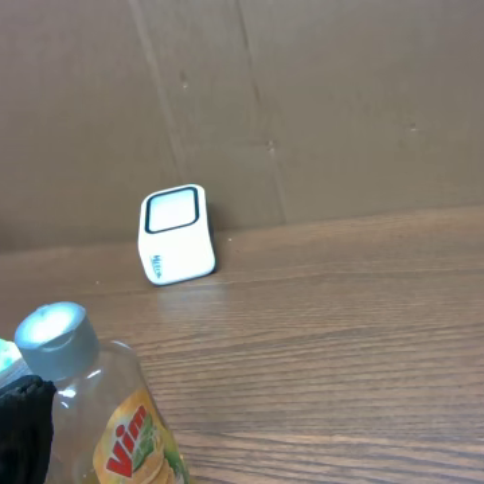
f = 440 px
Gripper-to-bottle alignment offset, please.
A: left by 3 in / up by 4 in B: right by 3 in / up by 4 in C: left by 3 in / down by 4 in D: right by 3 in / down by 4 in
C
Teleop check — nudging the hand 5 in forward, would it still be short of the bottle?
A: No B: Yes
A
